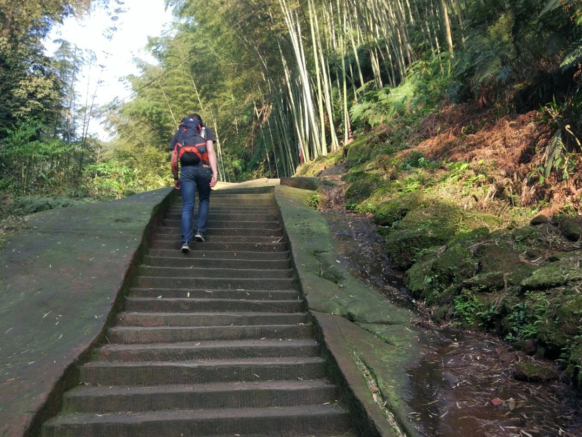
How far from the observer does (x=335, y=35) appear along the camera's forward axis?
13484 mm

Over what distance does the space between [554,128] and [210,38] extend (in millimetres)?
14501

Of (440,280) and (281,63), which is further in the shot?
(281,63)

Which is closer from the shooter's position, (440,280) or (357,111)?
(440,280)

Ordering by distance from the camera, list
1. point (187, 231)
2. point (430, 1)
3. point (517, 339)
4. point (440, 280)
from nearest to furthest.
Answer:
point (517, 339)
point (440, 280)
point (187, 231)
point (430, 1)

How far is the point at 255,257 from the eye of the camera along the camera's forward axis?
492 centimetres

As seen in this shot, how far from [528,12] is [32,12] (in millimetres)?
12123

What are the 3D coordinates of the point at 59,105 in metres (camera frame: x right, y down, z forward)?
(-6.60, -3.21, 12.07)

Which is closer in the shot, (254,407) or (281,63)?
(254,407)

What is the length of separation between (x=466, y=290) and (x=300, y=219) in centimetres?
256

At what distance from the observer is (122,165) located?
11362mm

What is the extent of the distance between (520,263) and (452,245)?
0.71 m

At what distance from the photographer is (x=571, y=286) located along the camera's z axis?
9.38ft

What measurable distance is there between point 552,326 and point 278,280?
2.44 m

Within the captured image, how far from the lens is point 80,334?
10.2 ft

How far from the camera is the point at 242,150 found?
22.0m

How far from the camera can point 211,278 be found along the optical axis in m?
4.32

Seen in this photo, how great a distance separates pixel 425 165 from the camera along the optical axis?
6553 millimetres

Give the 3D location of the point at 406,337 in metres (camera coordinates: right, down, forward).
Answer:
(0.92, 0.94, 3.37)

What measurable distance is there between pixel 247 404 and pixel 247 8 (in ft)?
40.3

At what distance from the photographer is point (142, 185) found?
11409mm

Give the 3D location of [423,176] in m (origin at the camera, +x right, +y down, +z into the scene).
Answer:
(1.95, -0.62, 6.23)

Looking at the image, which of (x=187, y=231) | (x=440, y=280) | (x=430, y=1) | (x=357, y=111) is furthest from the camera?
(x=357, y=111)
